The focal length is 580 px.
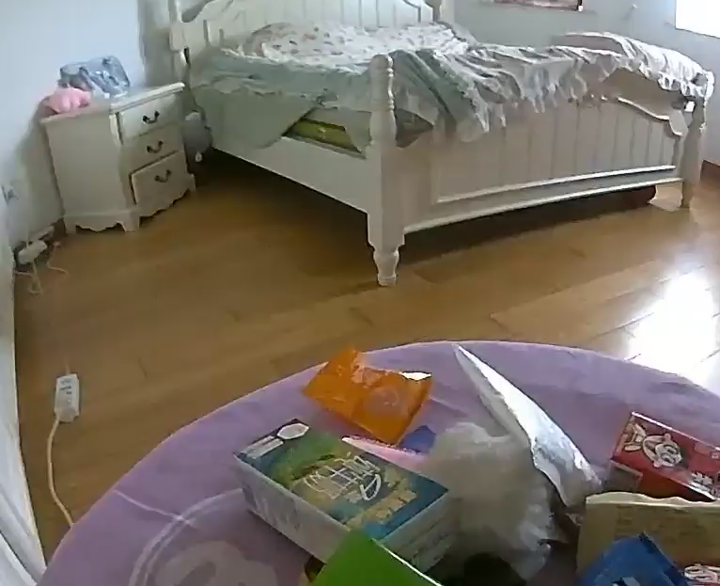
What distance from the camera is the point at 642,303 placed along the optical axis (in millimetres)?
1733

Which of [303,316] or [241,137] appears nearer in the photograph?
[303,316]

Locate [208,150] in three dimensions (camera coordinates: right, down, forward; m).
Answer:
(-0.822, -0.811, 3.079)

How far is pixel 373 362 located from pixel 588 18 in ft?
14.144

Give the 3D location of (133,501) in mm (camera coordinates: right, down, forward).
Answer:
(-140, 121, 317)

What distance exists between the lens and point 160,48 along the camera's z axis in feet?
10.047

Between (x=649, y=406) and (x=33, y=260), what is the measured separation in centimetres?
250.9

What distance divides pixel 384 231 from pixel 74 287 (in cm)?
118.2

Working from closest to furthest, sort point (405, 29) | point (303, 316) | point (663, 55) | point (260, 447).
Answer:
point (260, 447) < point (303, 316) < point (663, 55) < point (405, 29)

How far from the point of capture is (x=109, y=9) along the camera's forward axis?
106.17 inches

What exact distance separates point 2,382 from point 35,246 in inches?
53.04

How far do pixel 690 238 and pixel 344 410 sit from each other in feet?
7.982

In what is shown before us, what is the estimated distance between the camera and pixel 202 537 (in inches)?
11.62

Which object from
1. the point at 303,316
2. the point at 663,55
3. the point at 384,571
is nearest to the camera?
the point at 384,571

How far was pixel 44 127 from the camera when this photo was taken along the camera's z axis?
240.0cm

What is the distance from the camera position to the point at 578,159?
2126 mm

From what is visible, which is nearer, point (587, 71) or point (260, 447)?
point (260, 447)

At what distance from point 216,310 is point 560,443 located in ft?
5.150

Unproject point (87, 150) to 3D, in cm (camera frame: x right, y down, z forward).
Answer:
(-121.2, -70.2, 239.2)

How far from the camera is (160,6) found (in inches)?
116.87

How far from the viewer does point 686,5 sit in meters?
3.169

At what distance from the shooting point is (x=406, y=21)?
3788 mm
